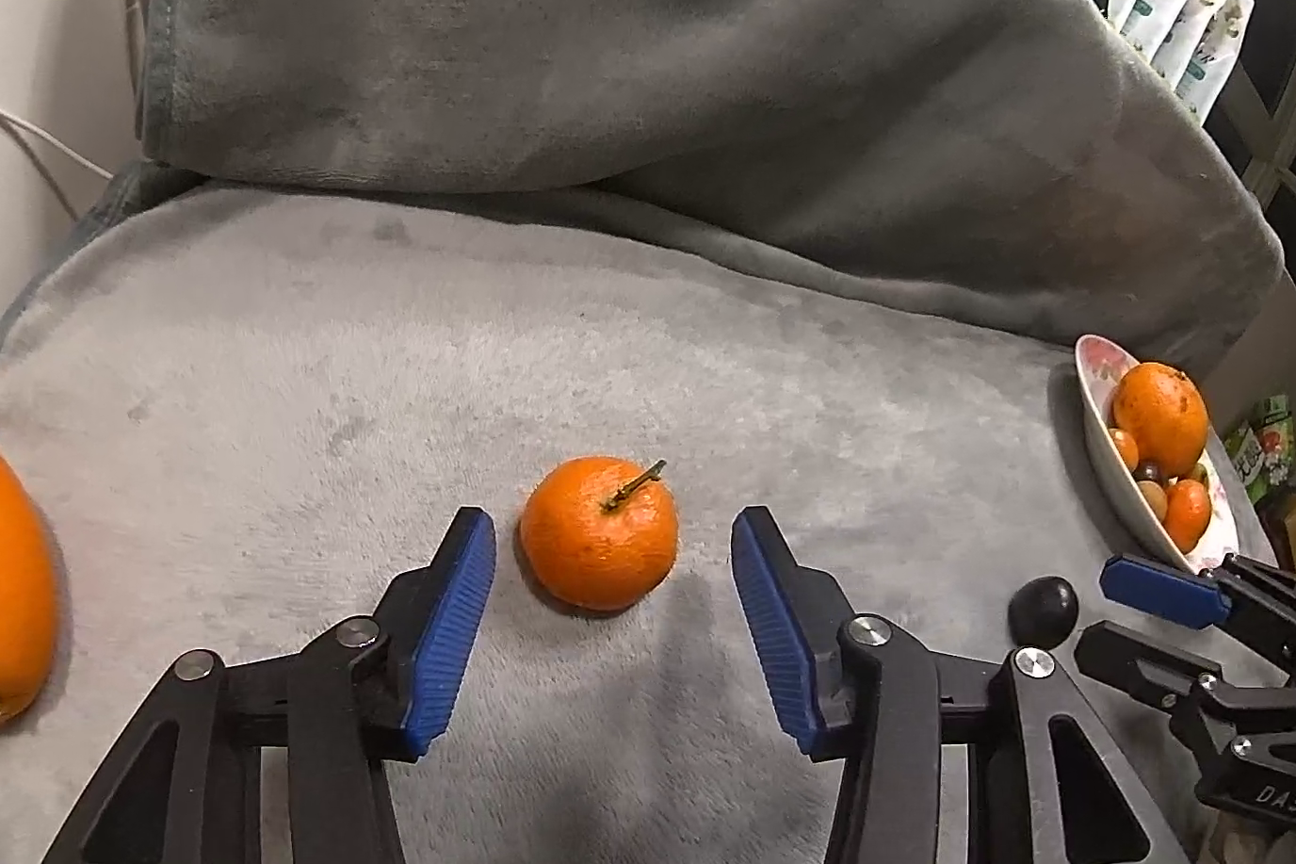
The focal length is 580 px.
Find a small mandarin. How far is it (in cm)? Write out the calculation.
Pixel: (600, 532)
Opposite edges: (516, 534), (679, 534)
Span in the image = 679 - 516 = 163 px
Real span ≈ 3.7 cm
Distance = focal length × real span / span in the image = 580 × 3.7 / 163 = 13.2 cm
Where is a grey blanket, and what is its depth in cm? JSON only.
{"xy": [626, 28], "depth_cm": 17.6}
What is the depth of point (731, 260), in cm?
25.2
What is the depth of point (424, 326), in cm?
17.9
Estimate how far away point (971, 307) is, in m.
0.288
